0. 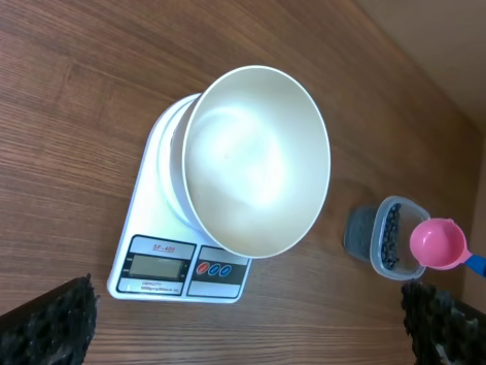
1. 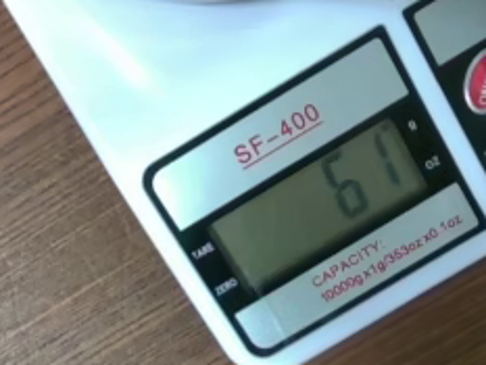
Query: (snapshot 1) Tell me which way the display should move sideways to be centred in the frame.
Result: left
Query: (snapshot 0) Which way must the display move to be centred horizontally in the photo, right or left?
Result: right
